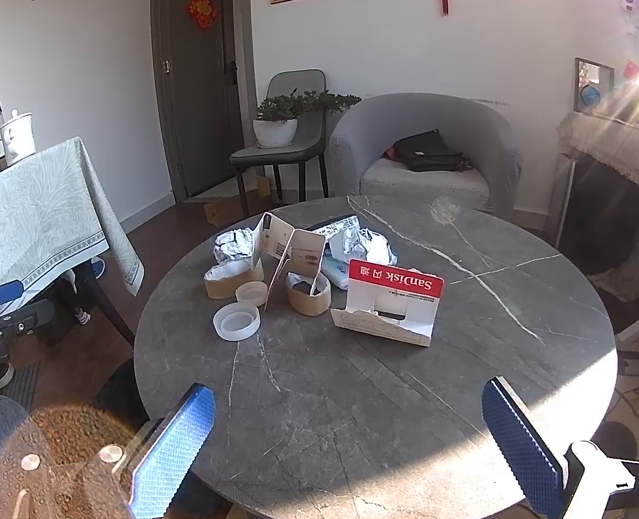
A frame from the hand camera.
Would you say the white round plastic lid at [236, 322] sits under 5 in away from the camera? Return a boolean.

False

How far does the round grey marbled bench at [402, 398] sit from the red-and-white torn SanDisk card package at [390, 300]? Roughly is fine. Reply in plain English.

Taking depth into account, the red-and-white torn SanDisk card package at [390, 300] and the round grey marbled bench at [402, 398] are 3 in apart.

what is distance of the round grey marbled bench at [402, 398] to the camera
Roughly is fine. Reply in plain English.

Measured from the camera, the round grey marbled bench at [402, 398] is 8 in away.

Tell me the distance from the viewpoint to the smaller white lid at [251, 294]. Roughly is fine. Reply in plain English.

The distance from the camera to the smaller white lid at [251, 294] is 12 in.

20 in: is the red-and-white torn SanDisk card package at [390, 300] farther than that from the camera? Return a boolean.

False

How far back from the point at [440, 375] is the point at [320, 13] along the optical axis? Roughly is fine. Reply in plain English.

Measured from the camera, the point at [320, 13] sits behind the point at [440, 375] by 48 in.

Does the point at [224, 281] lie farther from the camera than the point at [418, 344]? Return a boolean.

True

